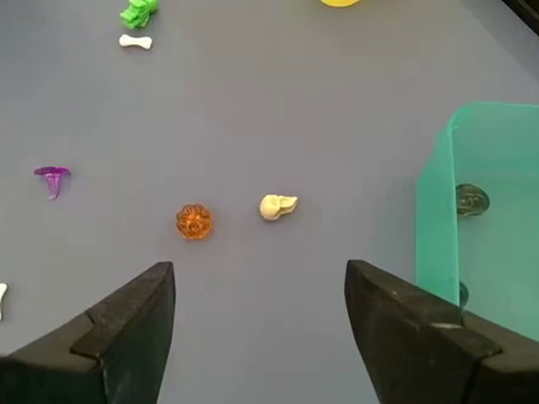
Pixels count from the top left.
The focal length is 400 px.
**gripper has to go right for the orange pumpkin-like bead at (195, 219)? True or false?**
false

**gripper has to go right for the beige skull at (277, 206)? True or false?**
true

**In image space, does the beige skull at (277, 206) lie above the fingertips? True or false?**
true

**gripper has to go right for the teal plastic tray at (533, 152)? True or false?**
true

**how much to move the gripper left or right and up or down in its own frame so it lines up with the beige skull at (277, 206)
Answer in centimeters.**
2.4 cm right, 2.6 cm down

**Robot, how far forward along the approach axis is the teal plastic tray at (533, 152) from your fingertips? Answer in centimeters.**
approximately 13.7 cm

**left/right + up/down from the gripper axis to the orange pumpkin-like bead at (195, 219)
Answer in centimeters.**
2.8 cm left, 3.6 cm down

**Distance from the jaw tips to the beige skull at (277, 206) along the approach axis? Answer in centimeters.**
approximately 14.4 cm

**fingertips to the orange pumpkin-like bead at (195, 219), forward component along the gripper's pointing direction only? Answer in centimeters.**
approximately 14.5 cm

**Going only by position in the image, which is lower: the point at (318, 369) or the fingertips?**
the point at (318, 369)

